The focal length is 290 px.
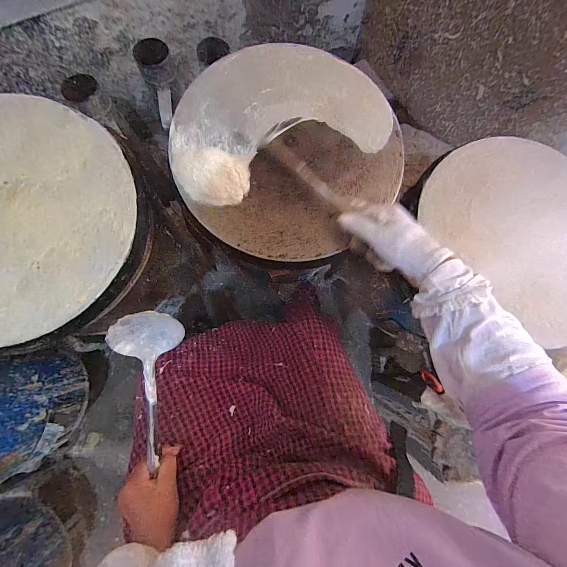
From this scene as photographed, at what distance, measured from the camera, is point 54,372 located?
71.4cm

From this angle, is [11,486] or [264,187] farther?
[11,486]

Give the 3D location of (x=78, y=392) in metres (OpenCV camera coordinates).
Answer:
(-0.564, 0.301, 0.798)

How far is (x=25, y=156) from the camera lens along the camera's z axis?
0.429m

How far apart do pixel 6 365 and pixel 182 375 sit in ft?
1.260

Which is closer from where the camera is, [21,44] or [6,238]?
[6,238]

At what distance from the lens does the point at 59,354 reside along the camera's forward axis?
29.22 inches

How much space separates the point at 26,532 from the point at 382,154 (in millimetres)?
1168

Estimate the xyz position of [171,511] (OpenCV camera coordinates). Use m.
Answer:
(-0.155, 0.314, 0.399)

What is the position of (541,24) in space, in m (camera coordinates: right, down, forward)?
(0.542, -0.545, 0.609)

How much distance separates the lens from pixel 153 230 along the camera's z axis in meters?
0.512

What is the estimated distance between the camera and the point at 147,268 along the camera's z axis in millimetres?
526

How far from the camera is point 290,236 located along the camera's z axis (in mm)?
454

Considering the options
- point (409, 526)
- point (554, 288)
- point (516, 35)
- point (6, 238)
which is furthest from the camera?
point (516, 35)

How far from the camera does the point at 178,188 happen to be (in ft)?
1.498

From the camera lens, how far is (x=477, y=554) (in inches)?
8.00

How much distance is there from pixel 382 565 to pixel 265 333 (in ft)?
1.431

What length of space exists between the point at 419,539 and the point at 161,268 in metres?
0.555

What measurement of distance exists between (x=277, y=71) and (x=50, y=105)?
1.185 ft

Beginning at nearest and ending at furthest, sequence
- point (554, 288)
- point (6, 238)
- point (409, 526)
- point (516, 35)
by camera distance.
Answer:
point (409, 526)
point (6, 238)
point (554, 288)
point (516, 35)

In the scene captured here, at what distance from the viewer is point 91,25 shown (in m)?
0.738

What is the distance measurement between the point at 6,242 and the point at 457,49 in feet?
3.624

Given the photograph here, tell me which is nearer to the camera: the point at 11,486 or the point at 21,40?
the point at 21,40
